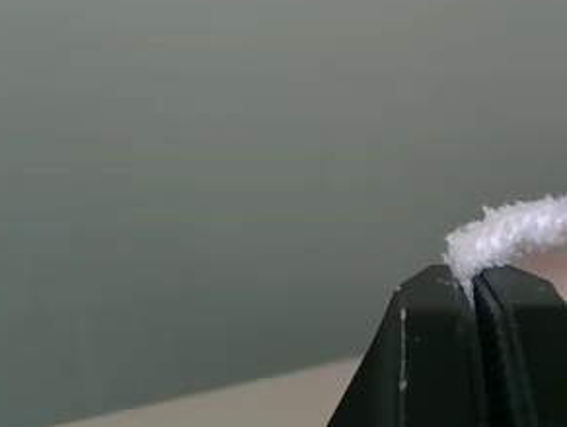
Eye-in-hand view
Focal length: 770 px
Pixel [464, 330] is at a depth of 76 millimetres.
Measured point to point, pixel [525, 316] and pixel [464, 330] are 6 millimetres apart.
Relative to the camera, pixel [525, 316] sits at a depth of 74 millimetres.
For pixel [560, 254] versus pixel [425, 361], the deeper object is pixel [560, 254].
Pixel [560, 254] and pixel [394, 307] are 26 millimetres apart.
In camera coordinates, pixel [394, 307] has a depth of 79 millimetres.
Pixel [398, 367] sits 70 millimetres from the camera.
